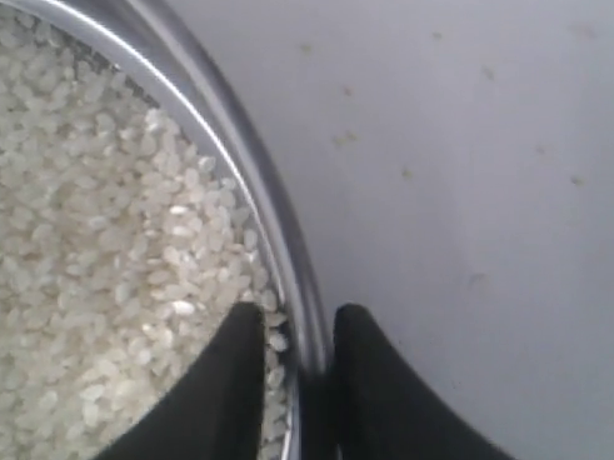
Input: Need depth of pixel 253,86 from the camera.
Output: The camera sees pixel 253,86 at a depth of 15.4 centimeters.
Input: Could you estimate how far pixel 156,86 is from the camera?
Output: Seen from the camera, pixel 156,86 lies at a depth of 13.8 centimeters.
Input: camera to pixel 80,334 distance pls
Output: The z-distance from the camera to pixel 80,334 is 14.6 centimeters.
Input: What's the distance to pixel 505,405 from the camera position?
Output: The distance from the camera to pixel 505,405 is 14.9 centimeters.
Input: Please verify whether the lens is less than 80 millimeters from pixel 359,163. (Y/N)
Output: N
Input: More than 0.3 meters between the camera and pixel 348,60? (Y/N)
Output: N
